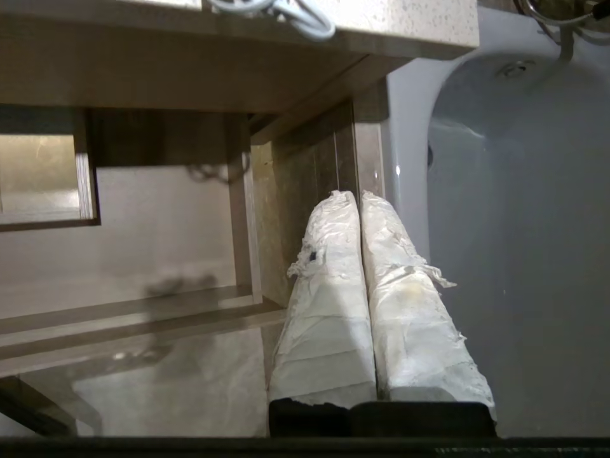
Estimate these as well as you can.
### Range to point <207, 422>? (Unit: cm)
Maybe 112.7 cm.

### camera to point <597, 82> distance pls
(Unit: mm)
I'd estimate 872 mm.

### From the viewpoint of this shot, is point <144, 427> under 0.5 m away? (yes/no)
no

